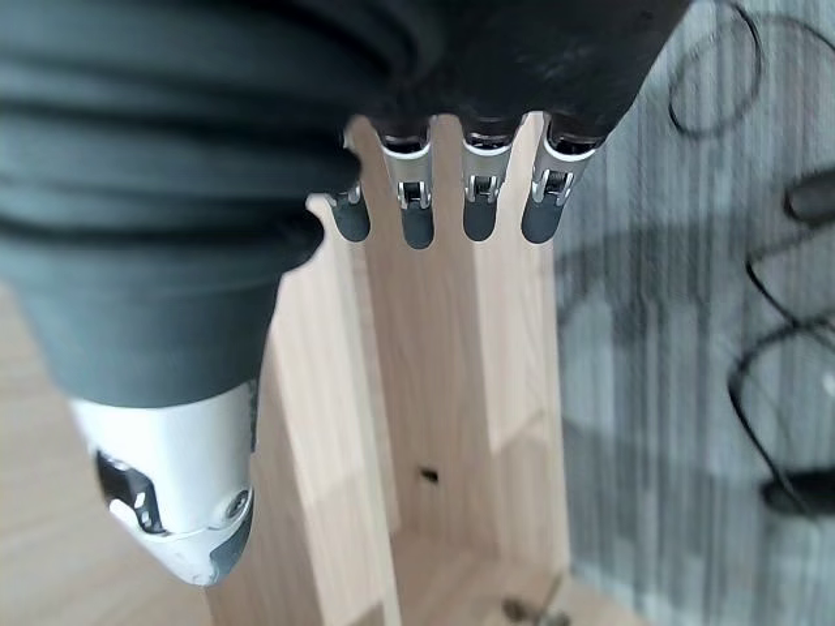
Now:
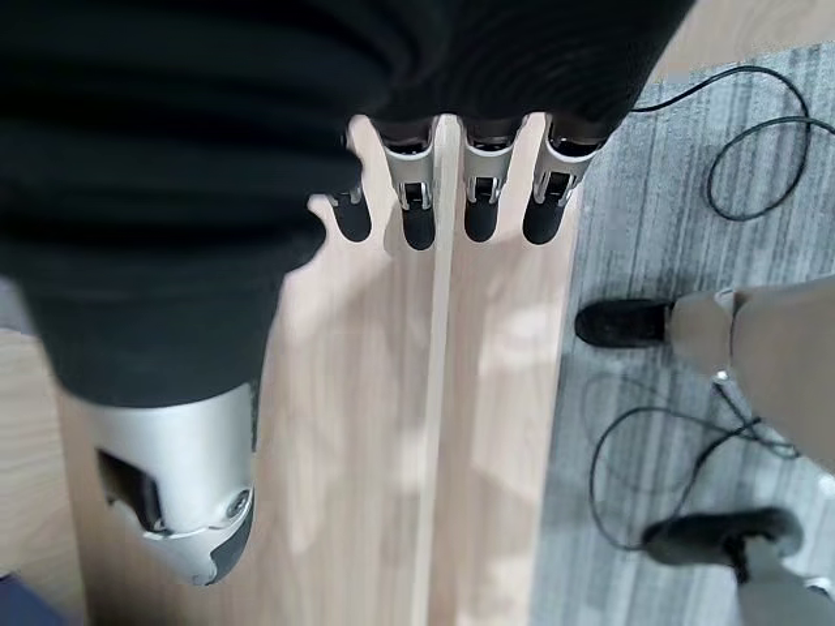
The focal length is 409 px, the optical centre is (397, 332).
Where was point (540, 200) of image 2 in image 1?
on the gripper
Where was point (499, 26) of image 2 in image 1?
on the gripper
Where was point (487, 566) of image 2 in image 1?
[515, 511]
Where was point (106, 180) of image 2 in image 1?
on the gripper
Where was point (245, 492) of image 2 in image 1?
on the gripper
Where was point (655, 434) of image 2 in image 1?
[653, 366]
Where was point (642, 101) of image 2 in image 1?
hidden
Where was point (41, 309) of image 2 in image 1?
on the gripper
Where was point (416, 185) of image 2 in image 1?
on the gripper
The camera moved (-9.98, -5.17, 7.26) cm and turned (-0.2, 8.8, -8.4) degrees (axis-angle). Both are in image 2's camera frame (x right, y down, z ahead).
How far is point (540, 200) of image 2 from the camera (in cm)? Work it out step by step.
Match in image 1: it moves with the camera, so can't triangulate
Estimated depth ≈ 15.0 cm
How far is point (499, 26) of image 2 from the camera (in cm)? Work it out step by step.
Match in image 1: it moves with the camera, so can't triangulate
Estimated depth ≈ 5.8 cm
